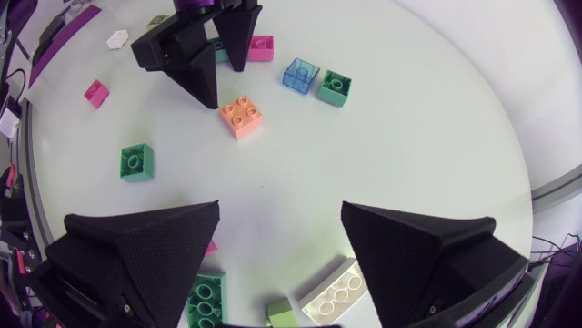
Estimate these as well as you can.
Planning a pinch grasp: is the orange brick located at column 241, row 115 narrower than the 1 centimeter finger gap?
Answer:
nope
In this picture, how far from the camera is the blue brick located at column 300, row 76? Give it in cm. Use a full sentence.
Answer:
From the viewpoint of this photo, the blue brick located at column 300, row 76 is 21.6 centimeters away.
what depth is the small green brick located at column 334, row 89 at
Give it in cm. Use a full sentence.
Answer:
Along the camera's viewing axis, the small green brick located at column 334, row 89 is 21.5 centimeters out.
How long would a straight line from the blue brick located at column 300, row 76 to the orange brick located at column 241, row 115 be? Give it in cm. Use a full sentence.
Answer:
The distance of the blue brick located at column 300, row 76 from the orange brick located at column 241, row 115 is about 8.0 centimeters.
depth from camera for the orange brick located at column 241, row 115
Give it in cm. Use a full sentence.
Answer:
The estimated depth of the orange brick located at column 241, row 115 from the camera is 19.1 centimeters.
